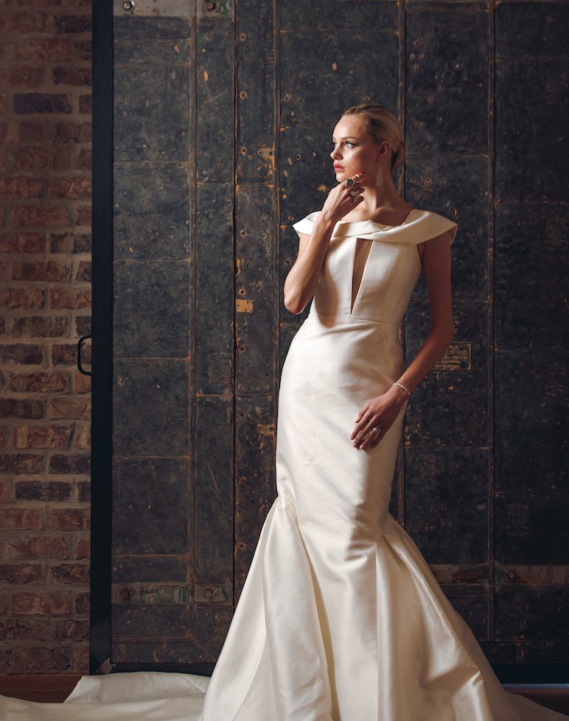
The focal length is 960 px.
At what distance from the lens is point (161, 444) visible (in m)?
4.01

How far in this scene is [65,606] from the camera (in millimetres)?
4104

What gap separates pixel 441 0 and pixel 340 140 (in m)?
1.16

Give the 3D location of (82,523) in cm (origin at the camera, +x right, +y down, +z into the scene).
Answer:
(-87, 70, 410)

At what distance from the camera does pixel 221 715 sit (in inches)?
121

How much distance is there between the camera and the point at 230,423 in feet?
13.1

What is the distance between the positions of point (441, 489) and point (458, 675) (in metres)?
1.17

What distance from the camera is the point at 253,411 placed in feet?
13.1

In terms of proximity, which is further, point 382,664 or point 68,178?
point 68,178

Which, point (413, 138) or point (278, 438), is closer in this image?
point (278, 438)

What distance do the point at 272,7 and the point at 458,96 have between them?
33.2 inches

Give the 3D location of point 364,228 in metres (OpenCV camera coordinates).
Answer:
(0.26, -0.43, 3.19)

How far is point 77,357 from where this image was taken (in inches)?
161

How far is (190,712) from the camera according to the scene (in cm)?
348

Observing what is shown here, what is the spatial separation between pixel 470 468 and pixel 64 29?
8.22 ft

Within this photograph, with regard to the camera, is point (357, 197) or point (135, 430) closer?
point (357, 197)

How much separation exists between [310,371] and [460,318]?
1078 mm

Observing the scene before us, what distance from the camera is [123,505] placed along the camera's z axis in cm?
402

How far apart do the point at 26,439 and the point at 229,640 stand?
1.44 meters

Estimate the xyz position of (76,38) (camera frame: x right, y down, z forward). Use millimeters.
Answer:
(-874, -1348, 4065)

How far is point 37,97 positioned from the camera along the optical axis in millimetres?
4071
